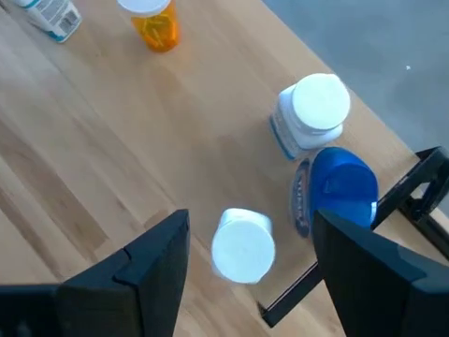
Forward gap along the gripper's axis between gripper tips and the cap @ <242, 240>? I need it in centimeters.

~6cm.

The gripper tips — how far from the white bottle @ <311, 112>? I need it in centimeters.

~12cm.

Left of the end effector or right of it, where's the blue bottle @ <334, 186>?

Right.

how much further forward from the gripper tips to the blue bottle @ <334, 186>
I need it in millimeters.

~76mm.

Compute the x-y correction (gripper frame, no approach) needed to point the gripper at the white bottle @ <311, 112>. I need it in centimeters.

Right: 5cm / up: 2cm.

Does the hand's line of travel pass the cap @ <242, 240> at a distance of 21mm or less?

No.

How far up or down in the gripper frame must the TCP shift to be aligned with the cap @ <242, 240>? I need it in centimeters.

Down: 5cm.

